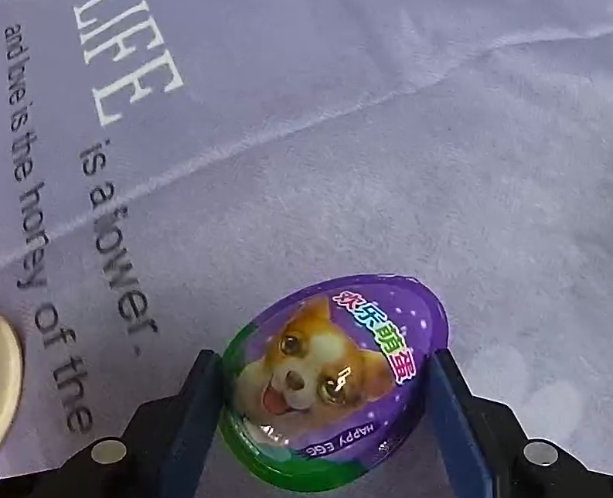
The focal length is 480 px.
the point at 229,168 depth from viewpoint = 15.1 centimeters
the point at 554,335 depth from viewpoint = 11.8 centimeters
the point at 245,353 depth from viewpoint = 10.5 centimeters
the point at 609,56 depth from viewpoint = 14.9 centimeters
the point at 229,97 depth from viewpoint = 16.3 centimeters
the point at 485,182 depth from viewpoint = 13.7 centimeters
